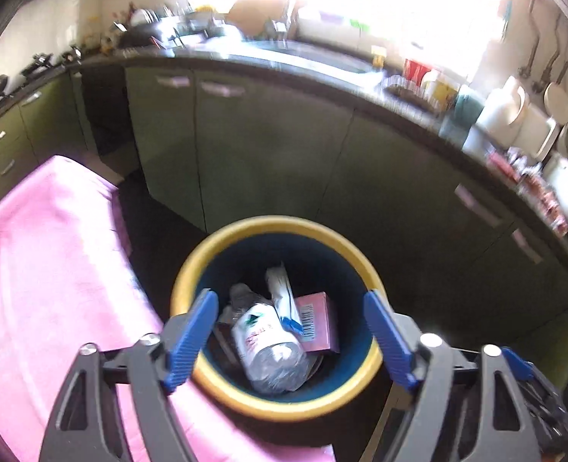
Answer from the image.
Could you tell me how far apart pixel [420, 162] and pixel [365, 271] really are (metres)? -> 0.25 m or so.
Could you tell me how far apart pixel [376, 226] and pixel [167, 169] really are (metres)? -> 0.76 m or so.
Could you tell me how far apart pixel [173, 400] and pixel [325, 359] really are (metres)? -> 0.23 m or so.
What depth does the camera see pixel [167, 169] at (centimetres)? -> The camera is 80 cm from pixel [167, 169].
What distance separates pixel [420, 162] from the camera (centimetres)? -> Pixel [420, 162] sits about 37 cm away.
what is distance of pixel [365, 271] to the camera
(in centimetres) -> Depth: 27 cm.
